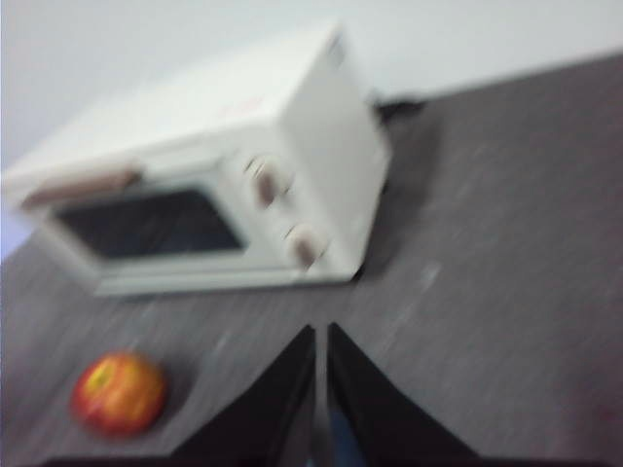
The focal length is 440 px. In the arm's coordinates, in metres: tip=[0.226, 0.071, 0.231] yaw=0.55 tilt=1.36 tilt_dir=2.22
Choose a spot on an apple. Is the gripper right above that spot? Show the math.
Apple: pixel (119, 391)
Spot straight below the gripper: below the picture
Offset right in the picture ≈ -0.244 m
Offset up in the picture ≈ 0.142 m
Picture right, in the arm's axes = (cos(yaw), sin(yaw)) = (cos(0.55), sin(0.55)) = (0.853, 0.523)
Picture up, in the arm's axes = (-sin(yaw), cos(yaw)) = (-0.523, 0.853)
Move = offset right × picture right + offset up × picture up = -0.244 × (0.853, 0.523) + 0.142 × (-0.523, 0.853) = (-0.282, -0.006) m
Goal = tip + move = (0.226, 0.071) + (-0.282, -0.006) = (-0.056, 0.065) m
Distance to move = √((-0.282)² + (-0.006)²) = 0.282 m
Lined up (within 0.02 m)? 0.282 ≥ 0.02, so no
